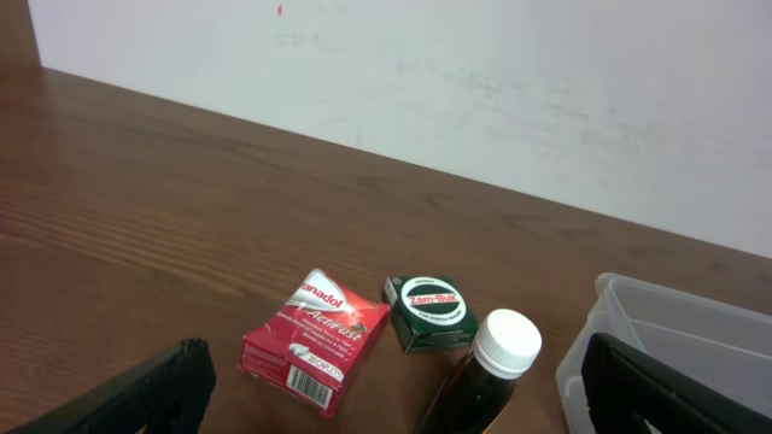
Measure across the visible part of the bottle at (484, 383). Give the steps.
True size ≈ 3.0 cm
Opposite edges: (457, 365), (508, 399)
Size in pixels = √((508 - 457)² + (399 - 365)²) = 61 px
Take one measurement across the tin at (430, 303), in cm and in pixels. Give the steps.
True size ≈ 6.7 cm
Opposite edges: (430, 276), (430, 350)
Size in pixels = 350 - 276 = 74 px
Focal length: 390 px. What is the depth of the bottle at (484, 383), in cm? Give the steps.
Distance = focal length × true size / size in pixels = 390 × 3.0 / 61 = 19.2 cm
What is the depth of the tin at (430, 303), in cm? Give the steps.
Distance = focal length × true size / size in pixels = 390 × 6.7 / 74 = 35.3 cm
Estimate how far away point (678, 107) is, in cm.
56.4
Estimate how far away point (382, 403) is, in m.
0.276
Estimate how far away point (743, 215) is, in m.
0.644
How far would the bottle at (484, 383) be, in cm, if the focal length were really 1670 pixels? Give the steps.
Distance = focal length × true size / size in pixels = 1670 × 3.0 / 61 = 82.1 cm
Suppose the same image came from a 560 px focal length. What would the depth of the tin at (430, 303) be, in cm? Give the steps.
Distance = focal length × true size / size in pixels = 560 × 6.7 / 74 = 50.7 cm
